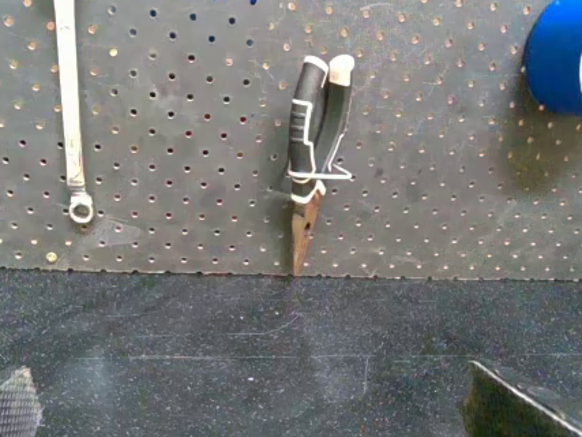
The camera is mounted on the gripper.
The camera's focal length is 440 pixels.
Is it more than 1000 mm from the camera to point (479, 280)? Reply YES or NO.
NO
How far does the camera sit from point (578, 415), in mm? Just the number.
72
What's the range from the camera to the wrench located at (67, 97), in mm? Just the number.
283
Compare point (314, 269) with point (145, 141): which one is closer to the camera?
point (145, 141)
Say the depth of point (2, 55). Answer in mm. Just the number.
267
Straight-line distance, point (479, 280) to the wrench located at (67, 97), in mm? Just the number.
378
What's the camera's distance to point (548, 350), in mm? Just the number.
358
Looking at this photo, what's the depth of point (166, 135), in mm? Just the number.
311
